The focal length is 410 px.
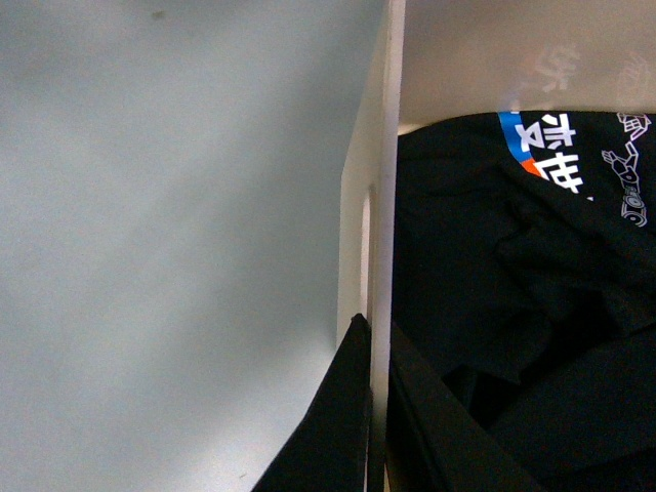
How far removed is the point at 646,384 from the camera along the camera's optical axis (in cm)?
24.9

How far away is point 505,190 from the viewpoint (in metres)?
0.275

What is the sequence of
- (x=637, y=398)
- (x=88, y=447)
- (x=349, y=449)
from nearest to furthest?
(x=349, y=449) < (x=637, y=398) < (x=88, y=447)

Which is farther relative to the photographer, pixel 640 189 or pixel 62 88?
pixel 62 88

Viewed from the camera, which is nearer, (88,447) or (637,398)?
(637,398)

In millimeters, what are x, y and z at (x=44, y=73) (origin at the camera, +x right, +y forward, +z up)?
(-268, 384, 169)

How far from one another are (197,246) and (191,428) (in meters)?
0.163

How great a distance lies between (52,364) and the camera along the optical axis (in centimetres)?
36.3

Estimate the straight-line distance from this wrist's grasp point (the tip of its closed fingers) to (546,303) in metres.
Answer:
0.207

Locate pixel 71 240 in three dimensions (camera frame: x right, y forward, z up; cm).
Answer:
(-23.5, 37.2, 1.0)

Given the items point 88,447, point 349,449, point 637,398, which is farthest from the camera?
point 88,447

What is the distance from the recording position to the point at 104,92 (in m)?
0.384

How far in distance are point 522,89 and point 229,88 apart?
0.261 meters

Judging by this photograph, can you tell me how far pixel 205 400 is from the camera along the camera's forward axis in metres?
0.363

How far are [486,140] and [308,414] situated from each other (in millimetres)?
256

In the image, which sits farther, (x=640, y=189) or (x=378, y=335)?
(x=640, y=189)

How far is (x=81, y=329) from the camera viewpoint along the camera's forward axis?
0.366m

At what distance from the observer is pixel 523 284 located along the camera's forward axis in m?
0.265

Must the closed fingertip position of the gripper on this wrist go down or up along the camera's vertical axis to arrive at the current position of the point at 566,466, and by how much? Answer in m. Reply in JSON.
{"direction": "down", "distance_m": 0.108}

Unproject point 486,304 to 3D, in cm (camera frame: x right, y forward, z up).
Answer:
(10.2, 26.3, -3.4)

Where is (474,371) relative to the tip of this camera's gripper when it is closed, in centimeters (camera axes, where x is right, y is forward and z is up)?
(8.4, 15.6, -5.4)

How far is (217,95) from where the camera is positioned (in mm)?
385

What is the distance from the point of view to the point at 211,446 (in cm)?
36.0

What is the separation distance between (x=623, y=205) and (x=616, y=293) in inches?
2.38

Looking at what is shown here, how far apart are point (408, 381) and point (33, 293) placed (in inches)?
16.06

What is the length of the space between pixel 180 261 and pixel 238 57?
20.1 cm

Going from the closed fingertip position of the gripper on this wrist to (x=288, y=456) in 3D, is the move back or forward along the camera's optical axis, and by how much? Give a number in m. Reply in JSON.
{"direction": "back", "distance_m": 0.043}
